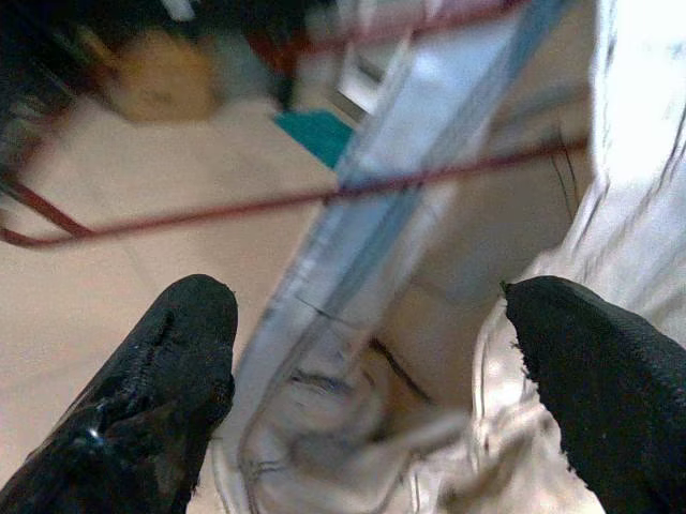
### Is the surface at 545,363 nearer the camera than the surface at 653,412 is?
No

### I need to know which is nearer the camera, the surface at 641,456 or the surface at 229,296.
The surface at 641,456

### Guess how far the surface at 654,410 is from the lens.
6 centimeters

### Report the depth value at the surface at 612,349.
7 centimeters

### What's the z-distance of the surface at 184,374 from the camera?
7 centimeters

